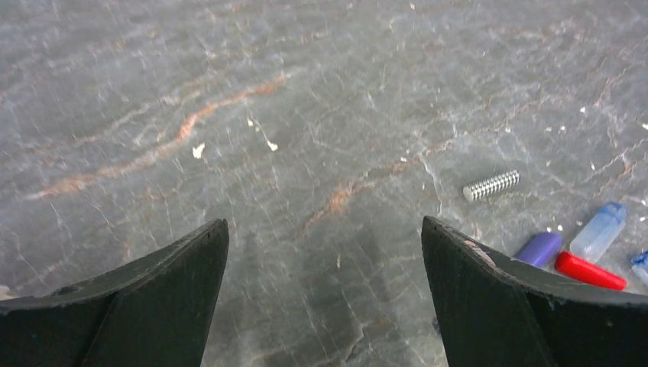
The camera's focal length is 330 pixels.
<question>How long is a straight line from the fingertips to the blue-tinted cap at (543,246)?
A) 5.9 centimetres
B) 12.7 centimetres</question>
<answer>B</answer>
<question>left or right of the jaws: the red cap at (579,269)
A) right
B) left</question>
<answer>A</answer>
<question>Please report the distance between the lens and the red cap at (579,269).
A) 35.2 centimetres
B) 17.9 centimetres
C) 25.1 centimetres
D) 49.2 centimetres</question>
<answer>B</answer>
